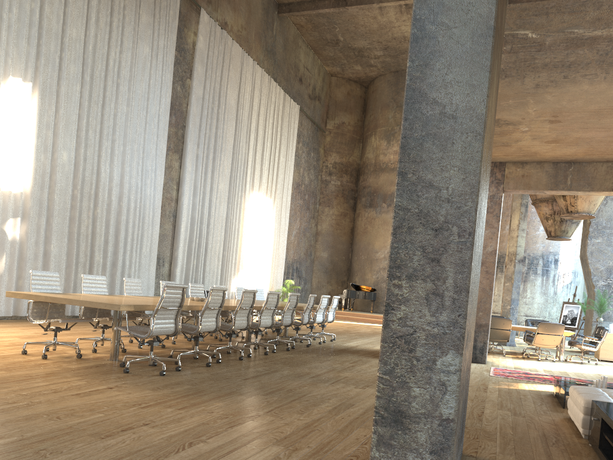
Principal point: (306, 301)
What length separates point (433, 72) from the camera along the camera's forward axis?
2857 mm

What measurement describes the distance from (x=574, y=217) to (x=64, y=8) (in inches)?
506

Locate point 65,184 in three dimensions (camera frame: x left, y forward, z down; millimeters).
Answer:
(4955, 10820, -2405)

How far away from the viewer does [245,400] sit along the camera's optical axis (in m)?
4.95

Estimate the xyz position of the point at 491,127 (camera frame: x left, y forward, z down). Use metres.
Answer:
(-1.19, 3.39, -1.12)

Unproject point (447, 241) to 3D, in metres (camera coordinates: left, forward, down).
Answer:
(-0.76, 2.82, -0.32)

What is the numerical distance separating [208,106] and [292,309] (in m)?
8.74

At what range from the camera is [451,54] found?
9.27ft

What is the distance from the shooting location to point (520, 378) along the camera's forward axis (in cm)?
836

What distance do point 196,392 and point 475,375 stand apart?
492 centimetres

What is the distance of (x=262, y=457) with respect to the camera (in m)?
3.33

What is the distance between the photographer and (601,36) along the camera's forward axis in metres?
5.20

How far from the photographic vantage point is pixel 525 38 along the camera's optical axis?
17.6 feet

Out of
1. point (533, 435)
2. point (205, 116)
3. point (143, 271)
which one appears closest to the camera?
point (533, 435)

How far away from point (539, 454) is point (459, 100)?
2.71m

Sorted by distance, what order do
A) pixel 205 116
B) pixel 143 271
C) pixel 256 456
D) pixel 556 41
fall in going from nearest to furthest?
pixel 256 456 → pixel 556 41 → pixel 143 271 → pixel 205 116

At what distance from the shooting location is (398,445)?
2.90 metres

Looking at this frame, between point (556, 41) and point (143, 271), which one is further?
point (143, 271)

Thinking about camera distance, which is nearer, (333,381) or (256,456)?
(256,456)

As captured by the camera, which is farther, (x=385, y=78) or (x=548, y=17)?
(x=385, y=78)

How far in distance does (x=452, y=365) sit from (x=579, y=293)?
22764mm

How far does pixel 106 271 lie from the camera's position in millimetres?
12115

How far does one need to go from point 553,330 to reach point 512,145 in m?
4.68
